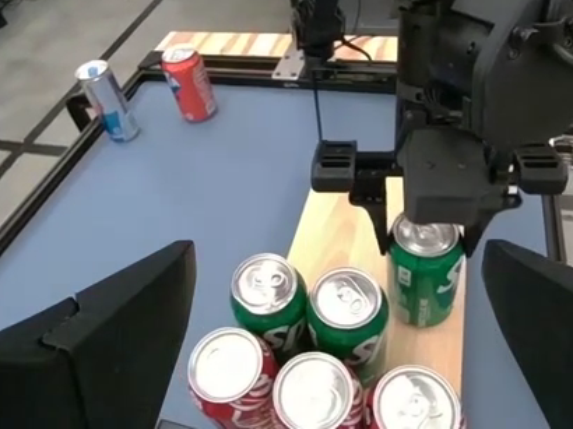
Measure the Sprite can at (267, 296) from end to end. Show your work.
Actual size ≈ 7.8 cm
Edges: (238, 267), (305, 334)
Size in the image = √((305 − 238)² + (334 − 267)²) = 95 px
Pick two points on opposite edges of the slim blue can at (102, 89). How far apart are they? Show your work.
Actual size ≈ 14.6 cm
Edges: (87, 61), (129, 140)
Size in the image = √((129 − 87)² + (140 − 61)²) = 89 px
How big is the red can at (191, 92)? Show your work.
Actual size ≈ 13.3 cm
Edges: (176, 45), (201, 121)
Size in the image = √((201 − 176)² + (121 − 45)²) = 80 px
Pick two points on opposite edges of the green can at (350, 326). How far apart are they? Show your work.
Actual size ≈ 5.7 cm
Edges: (309, 323), (385, 329)
Size in the image = √((385 − 309)² + (329 − 323)²) = 76 px
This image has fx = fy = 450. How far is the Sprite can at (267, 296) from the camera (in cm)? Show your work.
Depth = focal length × actual size ÷ size in the image = 450 × 7.8 ÷ 95 = 36.9 cm
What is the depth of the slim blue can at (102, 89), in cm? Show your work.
Depth = focal length × actual size ÷ size in the image = 450 × 14.6 ÷ 89 = 73.8 cm
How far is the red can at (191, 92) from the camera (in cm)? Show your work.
Depth = focal length × actual size ÷ size in the image = 450 × 13.3 ÷ 80 = 74.8 cm
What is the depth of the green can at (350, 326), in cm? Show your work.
Depth = focal length × actual size ÷ size in the image = 450 × 5.7 ÷ 76 = 33.8 cm
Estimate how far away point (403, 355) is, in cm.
43.0
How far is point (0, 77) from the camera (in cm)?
298.4
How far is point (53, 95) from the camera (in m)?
2.720
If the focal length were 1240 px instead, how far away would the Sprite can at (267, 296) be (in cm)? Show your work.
Depth = focal length × actual size ÷ size in the image = 1240 × 7.8 ÷ 95 = 101.8 cm
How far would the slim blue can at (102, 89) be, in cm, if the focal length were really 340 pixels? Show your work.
Depth = focal length × actual size ÷ size in the image = 340 × 14.6 ÷ 89 = 55.8 cm
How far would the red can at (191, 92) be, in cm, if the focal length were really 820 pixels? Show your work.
Depth = focal length × actual size ÷ size in the image = 820 × 13.3 ÷ 80 = 136.3 cm
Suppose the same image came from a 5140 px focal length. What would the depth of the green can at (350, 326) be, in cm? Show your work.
Depth = focal length × actual size ÷ size in the image = 5140 × 5.7 ÷ 76 = 385.5 cm
